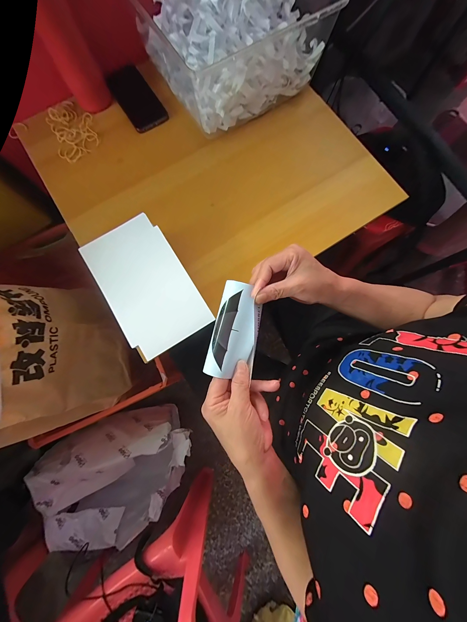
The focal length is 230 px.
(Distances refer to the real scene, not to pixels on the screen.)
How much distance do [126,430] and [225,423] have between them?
649 millimetres

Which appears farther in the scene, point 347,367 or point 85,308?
point 85,308

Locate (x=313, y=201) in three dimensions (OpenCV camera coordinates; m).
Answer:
(0.166, -0.227, 0.480)

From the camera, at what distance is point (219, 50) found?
0.392 metres

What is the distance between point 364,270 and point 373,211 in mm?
489

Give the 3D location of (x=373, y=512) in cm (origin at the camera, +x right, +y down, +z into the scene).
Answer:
(10.8, 15.7, 18.0)

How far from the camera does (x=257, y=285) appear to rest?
0.915 ft

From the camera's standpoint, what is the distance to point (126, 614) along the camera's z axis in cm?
55.6

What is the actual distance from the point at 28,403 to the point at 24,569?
2.190 feet

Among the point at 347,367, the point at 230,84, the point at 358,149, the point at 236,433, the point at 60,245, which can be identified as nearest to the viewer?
the point at 236,433

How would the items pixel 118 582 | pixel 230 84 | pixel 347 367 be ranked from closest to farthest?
pixel 347 367
pixel 230 84
pixel 118 582

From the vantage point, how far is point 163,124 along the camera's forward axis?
47.8 cm

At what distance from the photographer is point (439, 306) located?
0.348 metres

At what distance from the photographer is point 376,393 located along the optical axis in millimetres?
237

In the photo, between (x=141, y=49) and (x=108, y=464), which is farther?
(x=108, y=464)

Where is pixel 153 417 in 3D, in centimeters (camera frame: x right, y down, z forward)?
(-26.9, 35.5, 77.5)

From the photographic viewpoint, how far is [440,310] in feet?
1.122

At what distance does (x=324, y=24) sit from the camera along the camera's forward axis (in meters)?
0.397

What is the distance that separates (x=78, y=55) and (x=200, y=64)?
23.0 cm

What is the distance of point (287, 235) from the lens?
0.467 m

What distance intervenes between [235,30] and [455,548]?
663mm

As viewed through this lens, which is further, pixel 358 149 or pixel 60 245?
pixel 60 245

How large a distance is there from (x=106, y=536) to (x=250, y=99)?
3.991 feet
